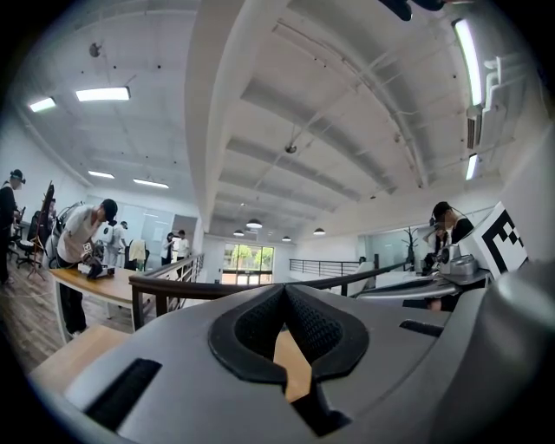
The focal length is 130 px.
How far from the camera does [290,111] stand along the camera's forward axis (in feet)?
6.900

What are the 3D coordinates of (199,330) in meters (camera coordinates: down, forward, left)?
(0.050, 0.042, 0.037)

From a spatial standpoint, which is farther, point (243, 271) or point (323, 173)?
point (243, 271)

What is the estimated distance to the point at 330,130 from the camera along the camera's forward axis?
2.391 m

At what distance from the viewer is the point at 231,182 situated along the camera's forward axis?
13.858 feet

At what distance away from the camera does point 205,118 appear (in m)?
0.811

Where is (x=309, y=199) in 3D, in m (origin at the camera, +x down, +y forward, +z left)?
(-0.911, 5.642, -1.198)

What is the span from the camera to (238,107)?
2.031 meters

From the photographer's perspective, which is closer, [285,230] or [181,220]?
[181,220]

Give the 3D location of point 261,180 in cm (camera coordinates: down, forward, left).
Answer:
(-132.1, 430.9, 68.9)

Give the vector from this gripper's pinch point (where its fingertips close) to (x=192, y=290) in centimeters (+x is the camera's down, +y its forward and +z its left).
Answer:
(30.1, 42.8, 45.9)

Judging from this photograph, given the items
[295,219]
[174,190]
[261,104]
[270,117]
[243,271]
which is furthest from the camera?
[295,219]

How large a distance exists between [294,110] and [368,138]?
1.766 meters

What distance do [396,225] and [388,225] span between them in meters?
0.353

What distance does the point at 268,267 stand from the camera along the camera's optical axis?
6946 millimetres

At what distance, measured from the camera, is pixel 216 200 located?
519.8 centimetres

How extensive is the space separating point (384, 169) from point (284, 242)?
570.9 centimetres

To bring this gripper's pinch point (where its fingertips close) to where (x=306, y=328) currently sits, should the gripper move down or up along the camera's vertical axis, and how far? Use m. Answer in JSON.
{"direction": "down", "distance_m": 0.023}

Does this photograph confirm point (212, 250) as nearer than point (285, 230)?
Yes

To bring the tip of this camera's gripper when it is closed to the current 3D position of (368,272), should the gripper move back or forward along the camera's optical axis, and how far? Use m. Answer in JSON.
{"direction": "forward", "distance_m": 1.281}

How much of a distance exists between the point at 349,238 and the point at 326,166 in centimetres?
383.4

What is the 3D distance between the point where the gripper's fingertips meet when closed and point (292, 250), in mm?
7711

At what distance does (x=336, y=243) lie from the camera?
6119 mm

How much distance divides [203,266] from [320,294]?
6.826m

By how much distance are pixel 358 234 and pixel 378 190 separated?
2115mm

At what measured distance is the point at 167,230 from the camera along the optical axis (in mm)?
3753

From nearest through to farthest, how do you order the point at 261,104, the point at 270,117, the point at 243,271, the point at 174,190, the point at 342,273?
the point at 261,104 → the point at 270,117 → the point at 174,190 → the point at 342,273 → the point at 243,271
